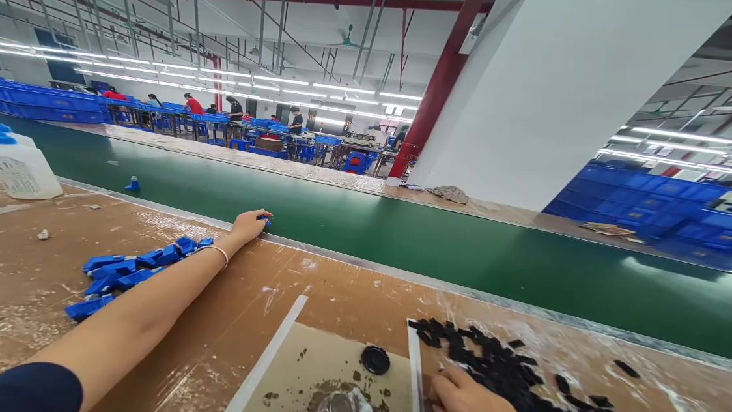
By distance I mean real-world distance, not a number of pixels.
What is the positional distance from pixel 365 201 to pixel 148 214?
2.887 feet

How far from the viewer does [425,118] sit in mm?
1828

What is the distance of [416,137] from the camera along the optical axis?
1910mm

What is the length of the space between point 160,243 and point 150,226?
8.8cm

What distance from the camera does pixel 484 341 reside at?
35.0 centimetres

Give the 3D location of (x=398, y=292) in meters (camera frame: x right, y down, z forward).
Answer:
(0.056, 0.211, 0.402)

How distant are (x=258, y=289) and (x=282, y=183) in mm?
722

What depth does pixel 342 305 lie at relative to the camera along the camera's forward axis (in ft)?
1.114

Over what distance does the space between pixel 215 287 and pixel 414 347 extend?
0.320 m

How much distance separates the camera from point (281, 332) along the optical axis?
0.267m

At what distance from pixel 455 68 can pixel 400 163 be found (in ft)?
3.273

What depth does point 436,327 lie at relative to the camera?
346 mm

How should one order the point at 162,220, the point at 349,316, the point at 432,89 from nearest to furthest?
the point at 349,316 → the point at 162,220 → the point at 432,89

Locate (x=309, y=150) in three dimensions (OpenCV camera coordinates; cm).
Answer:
(-149.5, -195.7, 532.6)

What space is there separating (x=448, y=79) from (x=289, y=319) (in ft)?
7.156

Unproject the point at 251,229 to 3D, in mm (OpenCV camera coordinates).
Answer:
(-240, 65, 403)

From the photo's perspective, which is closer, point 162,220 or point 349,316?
point 349,316

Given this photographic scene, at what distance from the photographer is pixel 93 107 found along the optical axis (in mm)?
1393

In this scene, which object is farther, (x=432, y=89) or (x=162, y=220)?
(x=432, y=89)

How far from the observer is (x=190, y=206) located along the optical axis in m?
0.651

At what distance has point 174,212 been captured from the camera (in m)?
0.479

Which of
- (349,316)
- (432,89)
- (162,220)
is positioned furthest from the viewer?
(432,89)
